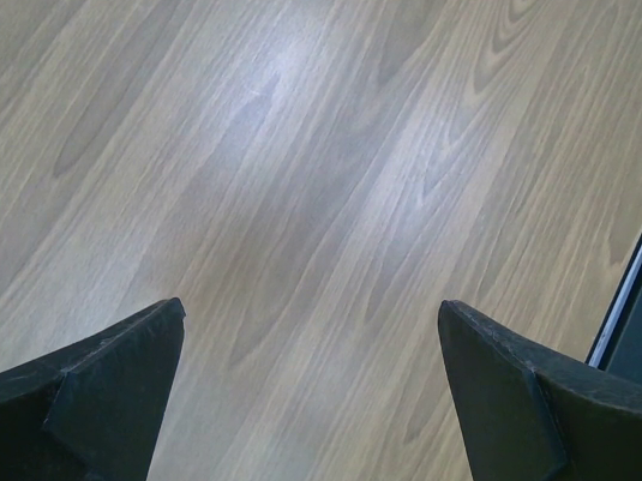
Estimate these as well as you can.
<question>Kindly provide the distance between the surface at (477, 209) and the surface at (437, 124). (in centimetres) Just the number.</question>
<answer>6.9</answer>
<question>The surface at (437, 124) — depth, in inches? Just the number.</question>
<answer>13.5</answer>
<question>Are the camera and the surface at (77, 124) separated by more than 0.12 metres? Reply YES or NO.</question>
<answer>YES</answer>
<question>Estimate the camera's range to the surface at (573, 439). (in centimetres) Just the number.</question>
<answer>7.0</answer>
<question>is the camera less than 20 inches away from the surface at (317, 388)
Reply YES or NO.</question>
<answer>YES</answer>
